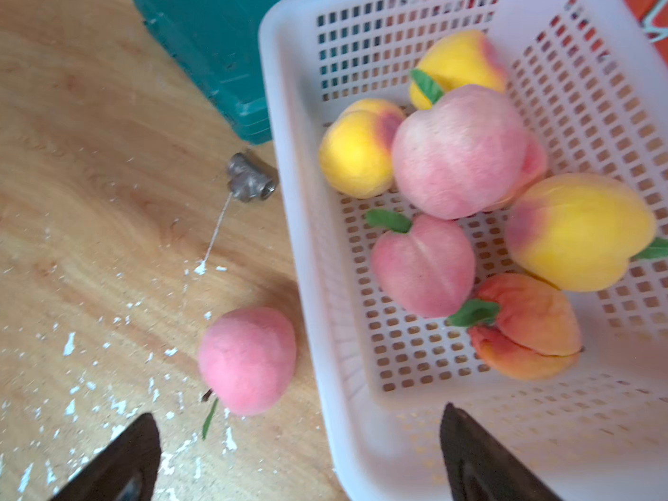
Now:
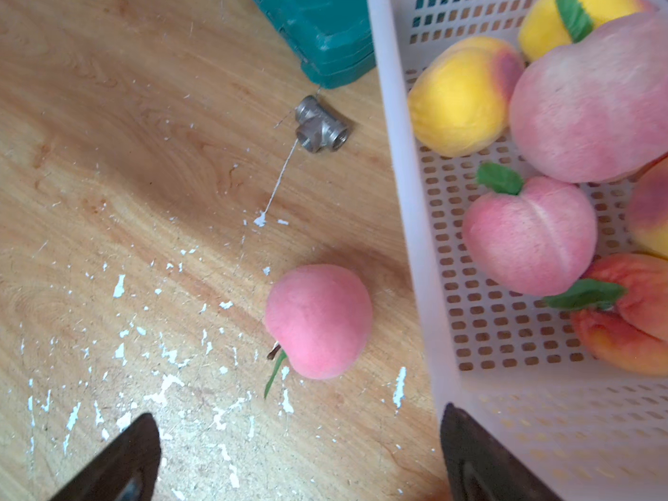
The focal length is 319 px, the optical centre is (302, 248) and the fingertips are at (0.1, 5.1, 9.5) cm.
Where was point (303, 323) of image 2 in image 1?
[224, 365]
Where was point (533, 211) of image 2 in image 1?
[416, 247]
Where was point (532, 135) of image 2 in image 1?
[405, 184]
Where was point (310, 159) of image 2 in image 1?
[243, 208]
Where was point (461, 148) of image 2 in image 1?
[365, 192]
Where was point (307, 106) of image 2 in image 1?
[235, 162]
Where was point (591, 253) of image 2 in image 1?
[471, 277]
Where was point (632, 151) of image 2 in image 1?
[477, 194]
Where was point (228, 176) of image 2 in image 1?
[170, 230]
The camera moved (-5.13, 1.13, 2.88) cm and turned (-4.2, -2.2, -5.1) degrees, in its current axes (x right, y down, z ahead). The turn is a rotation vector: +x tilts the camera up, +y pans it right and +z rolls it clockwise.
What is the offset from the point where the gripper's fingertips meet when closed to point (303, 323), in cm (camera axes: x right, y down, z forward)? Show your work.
In image 1: (224, 365)
Lens distortion: small
Without the rotation = (224, 365) rotated by (4.2, 2.2, 5.1) degrees = (230, 332)
Shift in x = 230 - 303 = -73 px
Pixels from centre = 230 - 302 = -72 px
Depth = (focal length * move right - pixels from centre * move ahead) / shift = (319 * (-5.13) - (-72) * 2.88) / (-73) = (-1636.47 - (-207.36)) / (-73) = -1429.11 / (-73) = 19.6 cm
Right of the camera ≈ 0.1 cm
Down from the camera ≈ 4.3 cm
From the fingertips = (right, down, depth) - fingertips = (0.1, 4.3, 19.6) - (0.1, 5.1, 9.5) = (0.0, -0.8, 10.1) cm
Would closing now pinch that exact spot? no
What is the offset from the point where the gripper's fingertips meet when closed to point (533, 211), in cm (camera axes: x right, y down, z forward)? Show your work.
In image 1: (416, 247)
Lens distortion: small
Without the rotation = (416, 247) rotated by (4.2, 2.2, 5.1) degrees = (431, 234)
Shift in x = 431 - 533 = -102 px
Pixels from centre = 431 - 302 = 129 px
Depth = (focal length * move right - pixels from centre * move ahead) / shift = (319 * (-5.13) - 129 * 2.88) / (-102) = (-1636.47 - 371.52) / (-102) = -2007.99 / (-102) = 19.7 cm
Right of the camera ≈ 14.3 cm
Down from the camera ≈ -2.1 cm
From the fingertips = (right, down, depth) - fingertips = (14.3, -2.1, 19.7) - (0.1, 5.1, 9.5) = (14.2, -7.2, 10.2) cm
Would closing now pinch that exact spot? no
